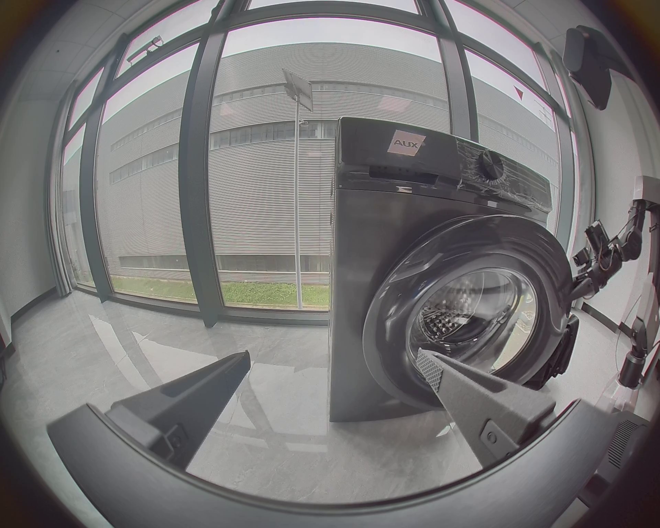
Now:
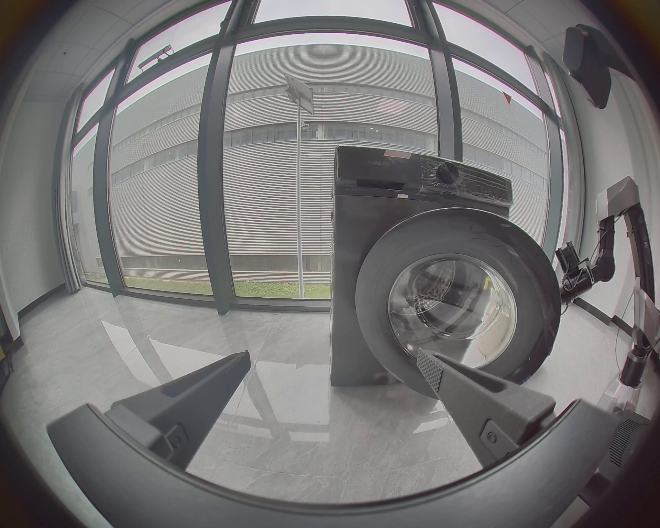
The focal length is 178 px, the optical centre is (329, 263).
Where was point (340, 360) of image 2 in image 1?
[341, 398]
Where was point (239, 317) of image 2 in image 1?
[228, 330]
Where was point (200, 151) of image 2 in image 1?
[181, 148]
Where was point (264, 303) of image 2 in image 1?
[255, 314]
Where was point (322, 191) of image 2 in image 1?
[322, 190]
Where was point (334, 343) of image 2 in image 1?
[334, 383]
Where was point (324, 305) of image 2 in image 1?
[322, 318]
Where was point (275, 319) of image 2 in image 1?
[268, 333]
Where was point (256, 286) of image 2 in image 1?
[247, 296]
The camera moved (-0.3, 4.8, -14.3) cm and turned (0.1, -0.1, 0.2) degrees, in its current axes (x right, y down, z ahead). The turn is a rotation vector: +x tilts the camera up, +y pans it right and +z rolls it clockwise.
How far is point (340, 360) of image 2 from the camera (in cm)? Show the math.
In image 1: (341, 398)
Lens distortion: too large to triangulate
Depth by eye ≈ 57.4 cm
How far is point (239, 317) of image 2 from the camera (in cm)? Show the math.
In image 1: (228, 330)
Lens distortion: too large to triangulate
Depth by eye ≈ 109.7 cm
